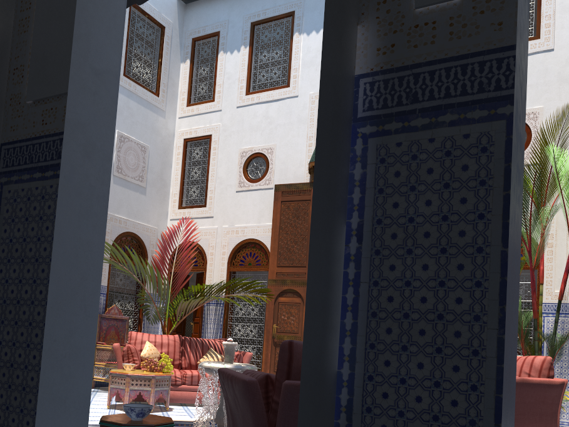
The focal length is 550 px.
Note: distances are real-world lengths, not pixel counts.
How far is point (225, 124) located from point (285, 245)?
6.42ft

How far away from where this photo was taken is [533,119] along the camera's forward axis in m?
5.49

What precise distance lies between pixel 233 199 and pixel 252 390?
541cm

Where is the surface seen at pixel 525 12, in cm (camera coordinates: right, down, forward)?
(38, -32, 94)

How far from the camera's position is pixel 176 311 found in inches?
226

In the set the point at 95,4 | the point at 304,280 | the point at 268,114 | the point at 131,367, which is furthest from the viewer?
the point at 268,114

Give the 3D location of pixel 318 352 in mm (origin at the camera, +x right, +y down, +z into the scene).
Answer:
(60, 241, 934)

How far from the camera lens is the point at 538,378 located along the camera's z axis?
3.45m

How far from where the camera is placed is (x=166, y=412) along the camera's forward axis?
4550mm

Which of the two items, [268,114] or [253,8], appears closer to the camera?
[268,114]

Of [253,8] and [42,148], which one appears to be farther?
[253,8]

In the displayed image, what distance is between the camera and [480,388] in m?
0.87

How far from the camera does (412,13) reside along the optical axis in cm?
110

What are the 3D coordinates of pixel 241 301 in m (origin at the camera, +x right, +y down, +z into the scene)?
(-0.74, 1.51, 9.37)

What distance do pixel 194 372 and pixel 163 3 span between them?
5074 mm

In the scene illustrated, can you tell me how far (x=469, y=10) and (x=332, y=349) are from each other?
0.65 meters

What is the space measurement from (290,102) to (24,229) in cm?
564

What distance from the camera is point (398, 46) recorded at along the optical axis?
1.10 meters

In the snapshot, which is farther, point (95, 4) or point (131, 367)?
point (131, 367)

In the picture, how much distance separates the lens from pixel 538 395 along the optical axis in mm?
3441

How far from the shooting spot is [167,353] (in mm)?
5491

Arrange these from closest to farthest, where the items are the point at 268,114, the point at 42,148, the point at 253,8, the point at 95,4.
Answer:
1. the point at 95,4
2. the point at 42,148
3. the point at 268,114
4. the point at 253,8

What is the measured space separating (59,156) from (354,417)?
1.07 meters
